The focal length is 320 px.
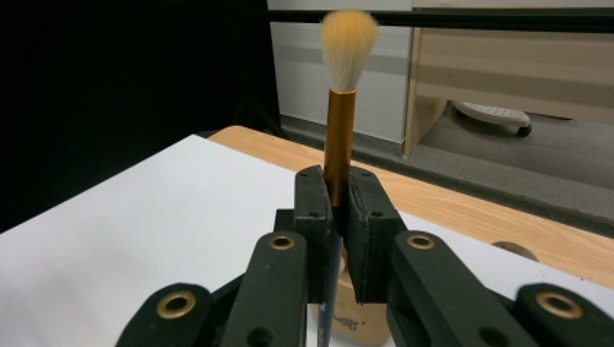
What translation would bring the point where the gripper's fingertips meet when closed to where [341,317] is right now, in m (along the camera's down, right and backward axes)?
(0.106, 0.018, -0.132)

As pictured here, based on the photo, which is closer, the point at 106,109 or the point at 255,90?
the point at 106,109

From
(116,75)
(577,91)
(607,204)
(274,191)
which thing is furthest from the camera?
(607,204)

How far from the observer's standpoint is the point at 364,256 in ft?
0.26

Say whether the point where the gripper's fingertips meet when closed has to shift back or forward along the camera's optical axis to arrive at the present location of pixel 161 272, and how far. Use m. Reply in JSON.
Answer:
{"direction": "forward", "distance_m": 0.230}

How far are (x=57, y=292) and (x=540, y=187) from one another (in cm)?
158.4

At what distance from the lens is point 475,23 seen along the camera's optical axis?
33.41 inches

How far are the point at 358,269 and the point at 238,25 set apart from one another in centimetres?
142.2

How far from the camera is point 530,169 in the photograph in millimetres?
1405

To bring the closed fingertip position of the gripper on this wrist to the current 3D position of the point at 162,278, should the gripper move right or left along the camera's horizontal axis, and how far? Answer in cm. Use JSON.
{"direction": "left", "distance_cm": 16.2}

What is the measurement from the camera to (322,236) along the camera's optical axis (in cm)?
7.8

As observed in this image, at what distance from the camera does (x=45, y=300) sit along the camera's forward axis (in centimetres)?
32.6

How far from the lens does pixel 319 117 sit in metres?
1.74

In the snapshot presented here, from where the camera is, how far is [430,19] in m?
0.90

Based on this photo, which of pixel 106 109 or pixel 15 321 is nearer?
pixel 15 321

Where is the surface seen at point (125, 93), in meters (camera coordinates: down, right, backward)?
(-0.266, -0.601, -1.040)

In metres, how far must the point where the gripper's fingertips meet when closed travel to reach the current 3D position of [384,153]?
1.56

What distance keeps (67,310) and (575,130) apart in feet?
6.98

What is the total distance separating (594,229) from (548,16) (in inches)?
31.75

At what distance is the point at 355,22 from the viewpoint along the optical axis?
0.259ft

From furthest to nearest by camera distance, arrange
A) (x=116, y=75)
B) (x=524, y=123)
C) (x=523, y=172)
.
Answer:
(x=524, y=123) → (x=523, y=172) → (x=116, y=75)

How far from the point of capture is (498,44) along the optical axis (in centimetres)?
113.3

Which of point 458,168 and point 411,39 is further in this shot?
point 458,168

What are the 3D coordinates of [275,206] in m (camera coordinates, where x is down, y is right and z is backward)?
(0.043, -0.040, -0.416)

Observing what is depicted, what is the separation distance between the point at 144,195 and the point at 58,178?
688mm

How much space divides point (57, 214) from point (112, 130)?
2.261 ft

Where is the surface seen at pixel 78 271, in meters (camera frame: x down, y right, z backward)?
(0.111, -0.258, -0.355)
